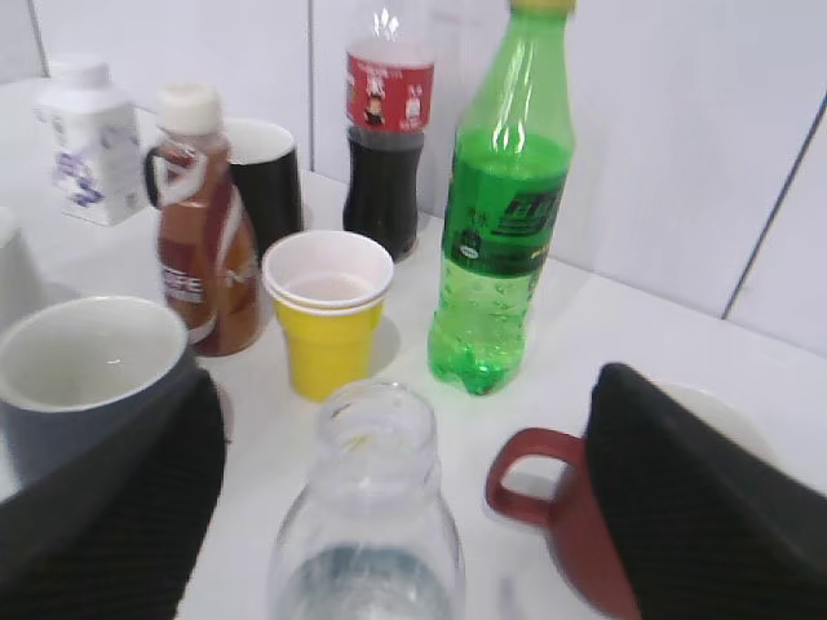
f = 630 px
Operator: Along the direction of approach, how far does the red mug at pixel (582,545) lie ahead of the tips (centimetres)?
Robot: 9.9
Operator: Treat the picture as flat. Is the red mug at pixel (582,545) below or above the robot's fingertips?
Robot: below
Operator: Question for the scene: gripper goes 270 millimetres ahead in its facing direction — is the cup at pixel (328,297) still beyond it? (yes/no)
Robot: no
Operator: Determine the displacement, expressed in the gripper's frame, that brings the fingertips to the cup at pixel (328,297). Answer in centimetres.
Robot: 4.1 left; 7.6 down; 21.5 forward
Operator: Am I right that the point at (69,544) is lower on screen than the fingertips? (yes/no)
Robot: yes
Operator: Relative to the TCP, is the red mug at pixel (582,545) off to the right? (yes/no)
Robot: yes
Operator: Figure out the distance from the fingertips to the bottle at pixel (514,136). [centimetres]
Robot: 19.8
